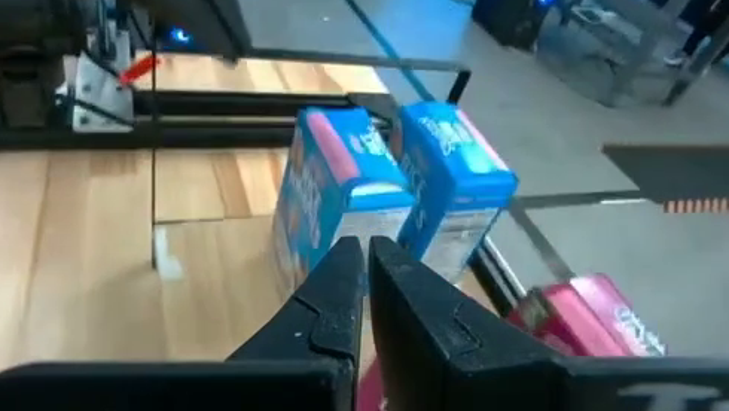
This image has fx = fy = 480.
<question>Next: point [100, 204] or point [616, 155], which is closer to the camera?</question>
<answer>Point [100, 204]</answer>
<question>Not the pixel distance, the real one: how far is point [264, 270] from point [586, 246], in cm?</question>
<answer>About 180.8 cm</answer>
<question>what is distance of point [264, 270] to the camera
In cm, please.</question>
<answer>About 32.8 cm</answer>
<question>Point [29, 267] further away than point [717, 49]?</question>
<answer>No</answer>
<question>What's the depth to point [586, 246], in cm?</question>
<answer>About 189.1 cm</answer>
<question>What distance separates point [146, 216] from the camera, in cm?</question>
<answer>About 38.6 cm</answer>
